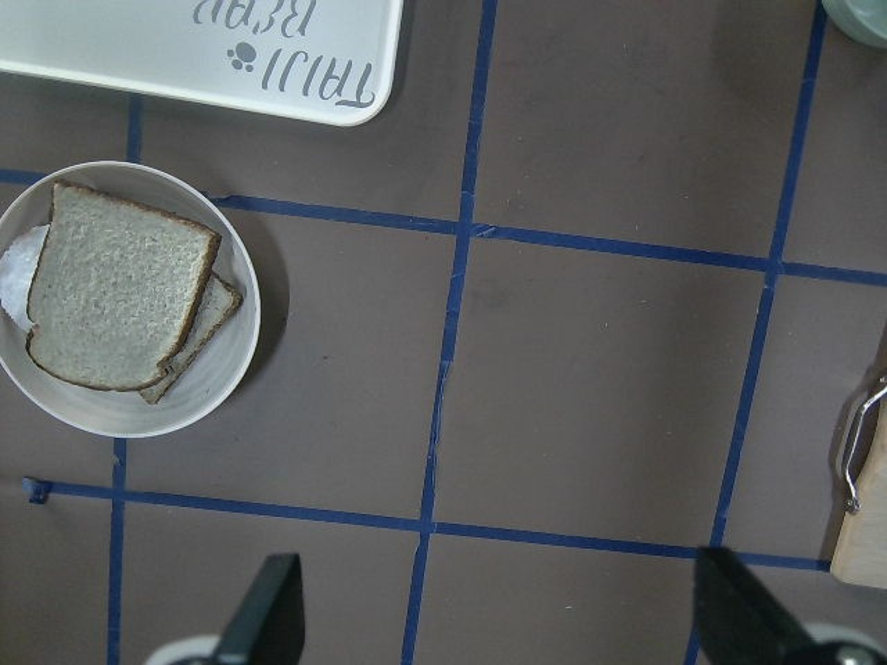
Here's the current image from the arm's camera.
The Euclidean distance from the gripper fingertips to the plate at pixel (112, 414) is 416 millimetres.
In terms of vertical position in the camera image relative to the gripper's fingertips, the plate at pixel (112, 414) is further up.
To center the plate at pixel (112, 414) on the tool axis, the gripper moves 263 millimetres left and 40 millimetres down.
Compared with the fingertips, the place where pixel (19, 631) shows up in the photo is lower.
